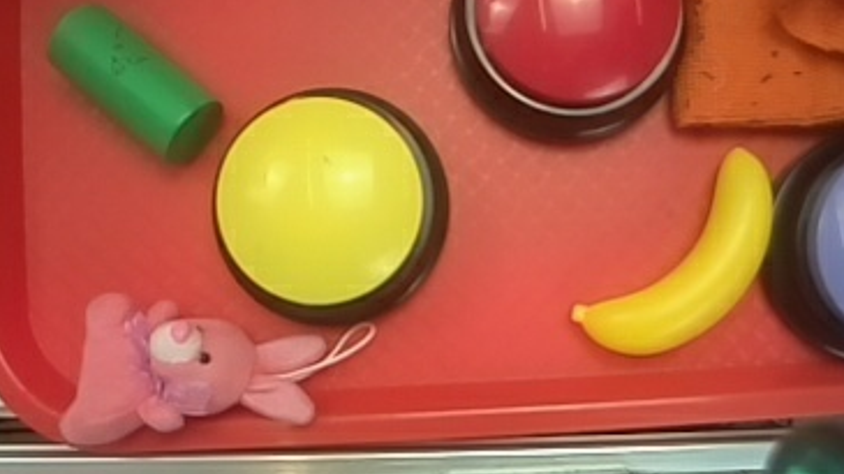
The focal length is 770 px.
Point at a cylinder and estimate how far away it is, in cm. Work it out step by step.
Position in the image: (130, 84)
Opposite edges: (60, 20), (206, 144)
Size in pixels = √((206 − 60)² + (144 − 20)²) = 192 px
Physical size ≈ 6.5 cm
Distance = focal length × physical size / size in pixels = 770 × 6.5 / 192 = 26.1 cm
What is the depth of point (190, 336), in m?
0.257
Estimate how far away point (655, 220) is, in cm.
28.6
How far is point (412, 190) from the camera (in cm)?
25.6
